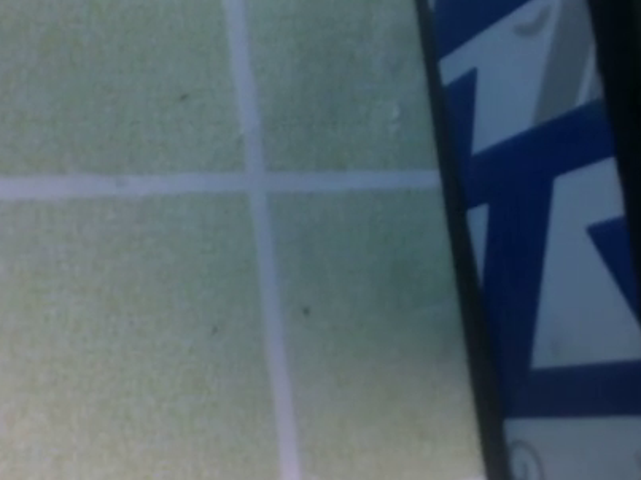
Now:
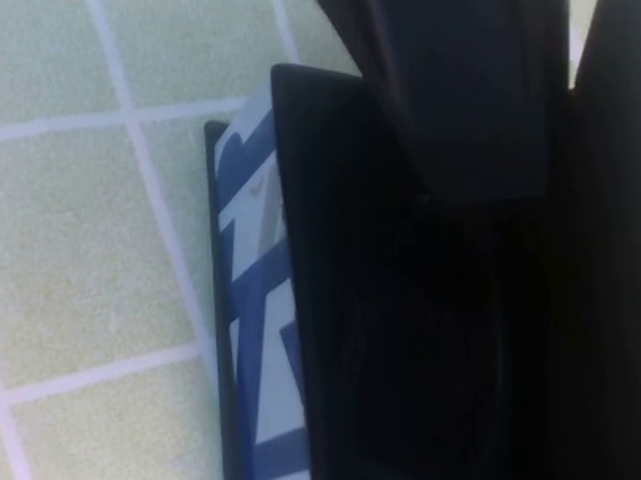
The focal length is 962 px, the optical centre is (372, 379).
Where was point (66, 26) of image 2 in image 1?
out of view
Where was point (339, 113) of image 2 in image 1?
out of view
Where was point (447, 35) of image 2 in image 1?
out of view
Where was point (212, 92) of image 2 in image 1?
out of view
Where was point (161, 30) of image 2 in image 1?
out of view
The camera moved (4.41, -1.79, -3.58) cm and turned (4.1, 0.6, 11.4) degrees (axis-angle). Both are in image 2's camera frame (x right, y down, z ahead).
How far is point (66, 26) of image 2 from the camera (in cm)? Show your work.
In image 1: out of view, so can't triangulate
Depth by eye: about 19.3 cm
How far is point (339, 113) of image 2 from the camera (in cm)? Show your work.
In image 1: out of view, so can't triangulate
Depth by eye: about 17.4 cm
